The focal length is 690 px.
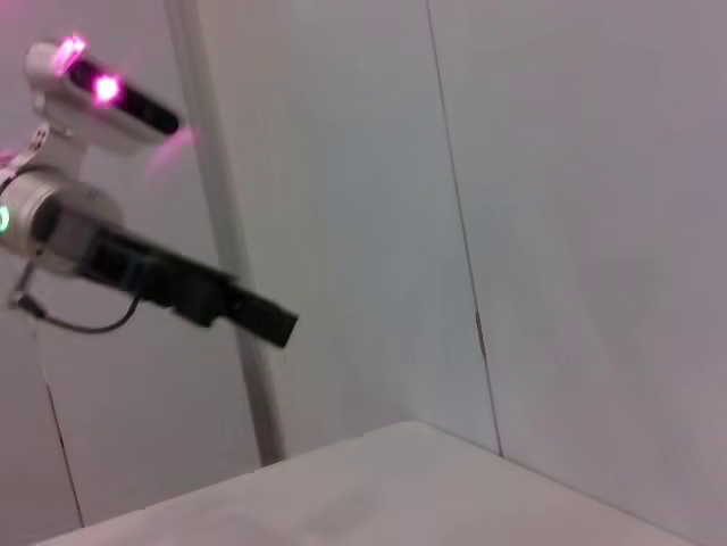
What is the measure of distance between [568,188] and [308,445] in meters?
0.84

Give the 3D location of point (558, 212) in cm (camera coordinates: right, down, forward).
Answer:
(14.7, -5.0, 54.4)

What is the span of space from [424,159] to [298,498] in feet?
1.21

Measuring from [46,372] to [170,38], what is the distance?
72.0 centimetres

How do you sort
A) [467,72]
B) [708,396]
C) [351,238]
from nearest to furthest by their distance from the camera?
1. [708,396]
2. [467,72]
3. [351,238]

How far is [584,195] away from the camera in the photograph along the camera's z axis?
51.6cm

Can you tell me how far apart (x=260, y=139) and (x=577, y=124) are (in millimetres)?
693

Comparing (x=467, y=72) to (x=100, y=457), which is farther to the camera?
(x=100, y=457)

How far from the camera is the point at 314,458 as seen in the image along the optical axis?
784 millimetres

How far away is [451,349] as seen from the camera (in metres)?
0.73

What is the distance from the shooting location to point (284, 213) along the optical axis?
108.7cm

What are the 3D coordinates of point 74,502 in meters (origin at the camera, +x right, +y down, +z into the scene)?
(-0.622, 0.475, 1.455)

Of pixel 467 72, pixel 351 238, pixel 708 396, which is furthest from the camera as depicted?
pixel 351 238

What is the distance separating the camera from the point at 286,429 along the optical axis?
51.76 inches

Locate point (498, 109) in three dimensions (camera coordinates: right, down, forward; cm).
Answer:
(10.6, -13.9, 57.9)

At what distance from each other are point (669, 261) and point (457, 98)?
253 mm

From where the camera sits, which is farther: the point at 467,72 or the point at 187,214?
the point at 187,214

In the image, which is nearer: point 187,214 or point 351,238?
point 351,238

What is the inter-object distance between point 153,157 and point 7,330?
452 millimetres

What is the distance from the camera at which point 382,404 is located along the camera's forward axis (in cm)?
91.7

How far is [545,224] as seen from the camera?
1.840 ft

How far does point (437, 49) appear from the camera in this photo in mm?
636

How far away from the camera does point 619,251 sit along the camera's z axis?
0.50 metres
